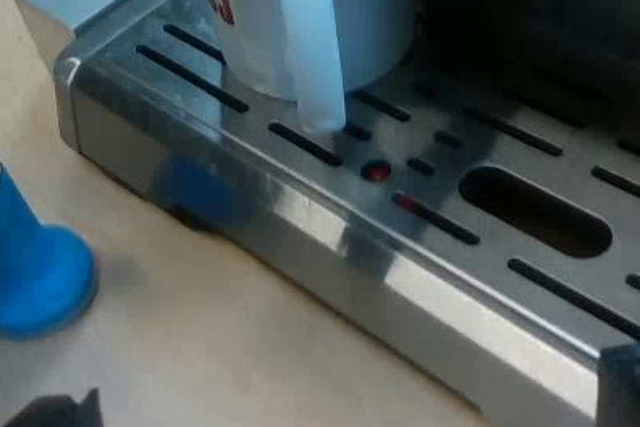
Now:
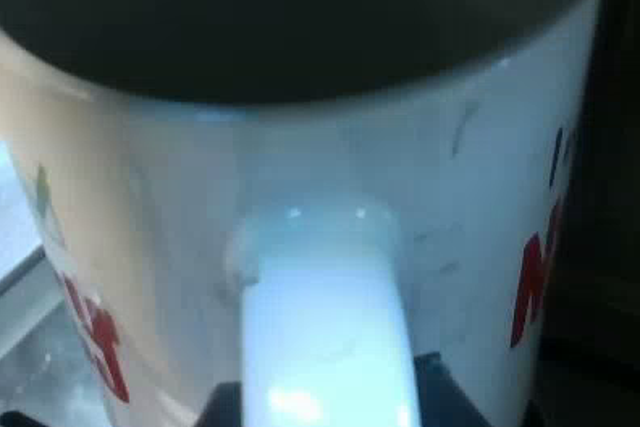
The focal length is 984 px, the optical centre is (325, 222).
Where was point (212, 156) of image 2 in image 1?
out of view
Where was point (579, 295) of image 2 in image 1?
[451, 1]
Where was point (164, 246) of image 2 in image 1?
out of view
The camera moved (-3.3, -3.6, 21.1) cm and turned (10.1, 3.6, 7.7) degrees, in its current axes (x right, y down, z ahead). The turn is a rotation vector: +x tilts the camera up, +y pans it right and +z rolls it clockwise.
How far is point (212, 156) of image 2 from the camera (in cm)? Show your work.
In image 1: out of view, so can't triangulate
Estimated depth ~ 10.2 cm
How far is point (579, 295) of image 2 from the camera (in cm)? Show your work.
In image 1: (451, 1)
Lens distortion: small
Corrected for the turn = (451, 1) rotated by (-10.1, -3.6, -7.7) degrees = (368, 168)
Shift in x = 368 - 579 = -211 px
Pixels from centre = 368 - 325 = 43 px
Depth = (focal length * move right - pixels from centre * move ahead) / shift = (984 * (-3.3) - 43 * 21.1) / (-211) = (-3247.2 - 907.3) / (-211) = -4154.5 / (-211) = 19.7 cm
